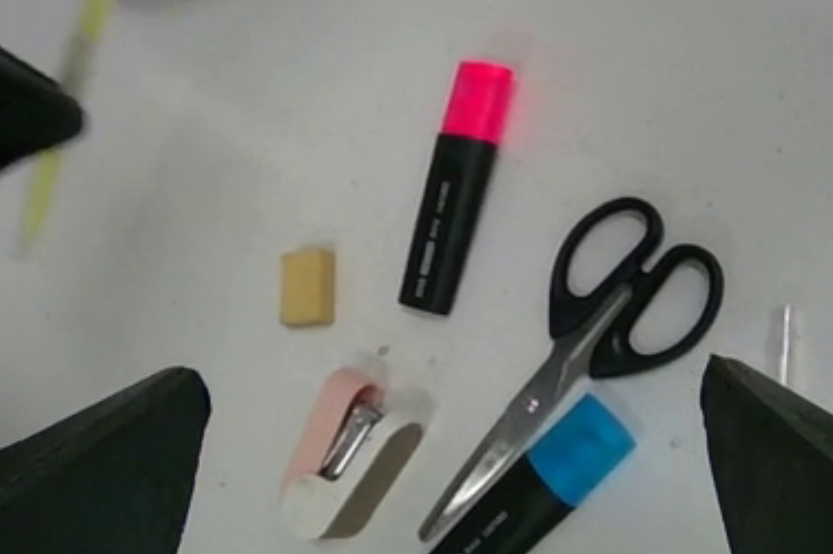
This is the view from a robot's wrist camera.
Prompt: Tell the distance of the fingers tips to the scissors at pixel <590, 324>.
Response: 18.2cm.

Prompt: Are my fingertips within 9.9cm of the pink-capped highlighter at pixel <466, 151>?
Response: No.

